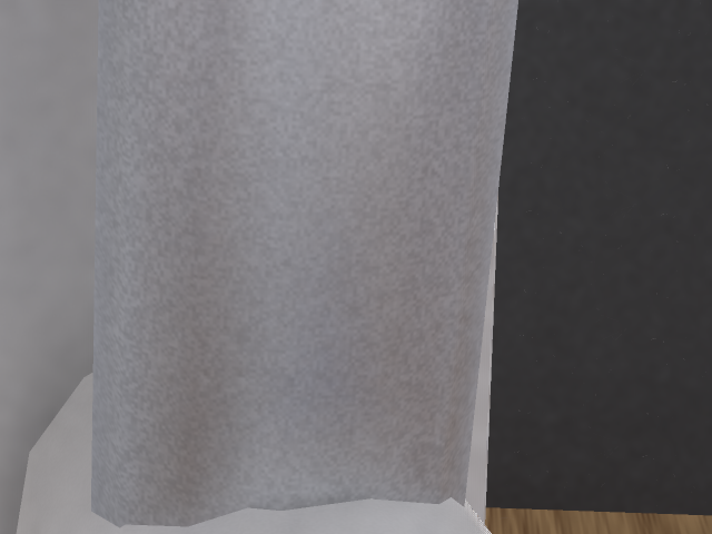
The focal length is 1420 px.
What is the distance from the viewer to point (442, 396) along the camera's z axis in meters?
0.29

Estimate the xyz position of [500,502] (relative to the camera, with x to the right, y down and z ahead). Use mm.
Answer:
(87, 142, 855)

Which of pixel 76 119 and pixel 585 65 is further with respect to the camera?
pixel 585 65

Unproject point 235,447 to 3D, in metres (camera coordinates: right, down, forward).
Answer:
(-0.024, 0.035, 0.276)

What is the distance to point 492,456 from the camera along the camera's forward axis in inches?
33.27

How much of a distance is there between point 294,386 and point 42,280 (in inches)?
4.71

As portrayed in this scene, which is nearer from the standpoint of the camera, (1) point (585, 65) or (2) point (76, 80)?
(2) point (76, 80)

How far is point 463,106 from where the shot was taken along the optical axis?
0.879 ft

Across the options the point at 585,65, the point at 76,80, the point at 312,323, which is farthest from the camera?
the point at 585,65

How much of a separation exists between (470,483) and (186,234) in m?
0.24

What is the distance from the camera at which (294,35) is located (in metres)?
0.25

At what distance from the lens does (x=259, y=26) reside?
251 millimetres

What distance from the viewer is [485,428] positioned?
48.4cm

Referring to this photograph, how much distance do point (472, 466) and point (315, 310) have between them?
0.23 metres

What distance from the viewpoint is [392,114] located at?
0.26 meters

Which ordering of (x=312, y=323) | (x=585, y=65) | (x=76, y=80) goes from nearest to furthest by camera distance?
(x=312, y=323), (x=76, y=80), (x=585, y=65)

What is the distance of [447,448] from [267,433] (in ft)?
0.14

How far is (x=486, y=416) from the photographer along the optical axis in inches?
19.01

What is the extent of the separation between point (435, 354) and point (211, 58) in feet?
0.24

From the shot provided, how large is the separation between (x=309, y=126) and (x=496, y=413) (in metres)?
0.60

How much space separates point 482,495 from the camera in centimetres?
49.2

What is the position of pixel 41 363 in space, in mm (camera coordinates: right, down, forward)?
(-83, 25, 373)
